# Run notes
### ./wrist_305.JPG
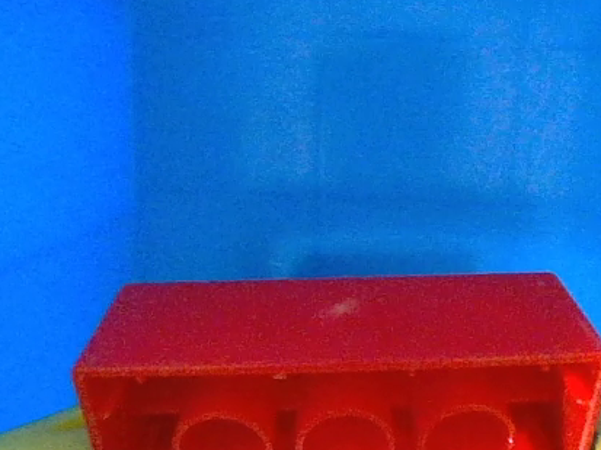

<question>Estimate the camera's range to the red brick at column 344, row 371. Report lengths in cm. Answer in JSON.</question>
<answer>{"estimate_cm": 6.8}</answer>
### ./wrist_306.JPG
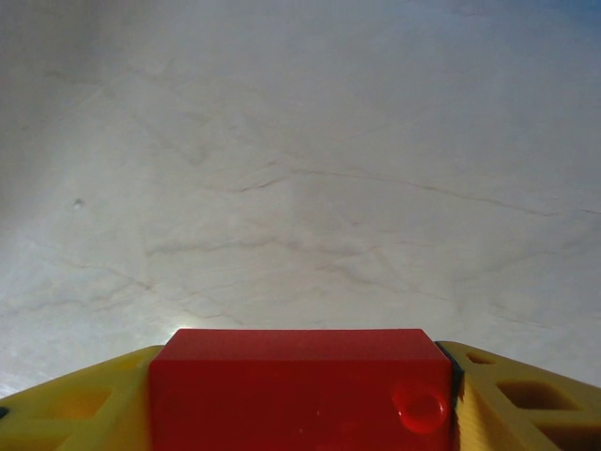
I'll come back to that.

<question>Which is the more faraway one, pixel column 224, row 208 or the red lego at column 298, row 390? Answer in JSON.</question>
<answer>{"estimate": "pixel column 224, row 208"}</answer>
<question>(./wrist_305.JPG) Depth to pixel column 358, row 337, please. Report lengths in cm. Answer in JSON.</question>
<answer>{"estimate_cm": 7.2}</answer>
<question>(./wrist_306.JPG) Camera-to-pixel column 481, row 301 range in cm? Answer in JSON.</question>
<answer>{"estimate_cm": 18.1}</answer>
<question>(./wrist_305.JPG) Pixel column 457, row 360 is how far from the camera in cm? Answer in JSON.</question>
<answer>{"estimate_cm": 6.7}</answer>
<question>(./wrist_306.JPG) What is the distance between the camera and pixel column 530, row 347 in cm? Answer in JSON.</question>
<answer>{"estimate_cm": 18.2}</answer>
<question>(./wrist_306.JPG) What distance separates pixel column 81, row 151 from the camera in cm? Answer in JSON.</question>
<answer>{"estimate_cm": 18.1}</answer>
